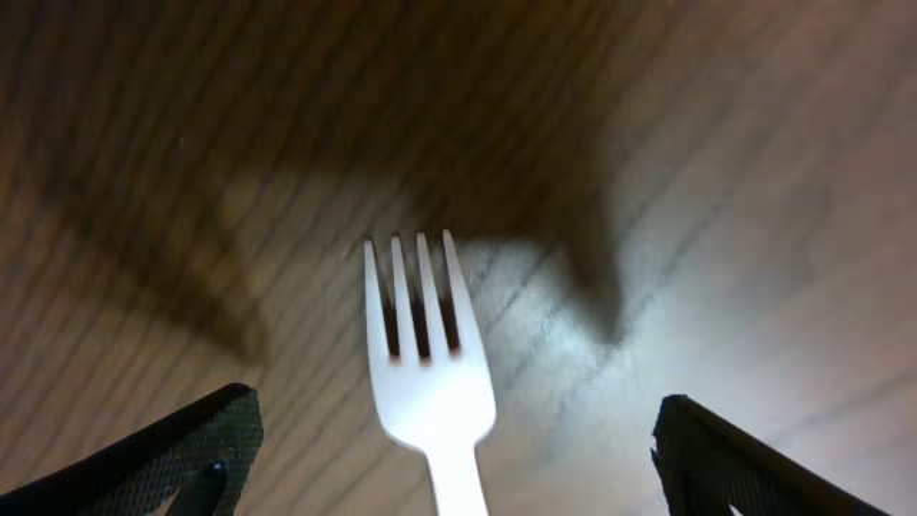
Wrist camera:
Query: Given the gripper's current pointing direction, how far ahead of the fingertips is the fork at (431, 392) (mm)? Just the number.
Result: 9
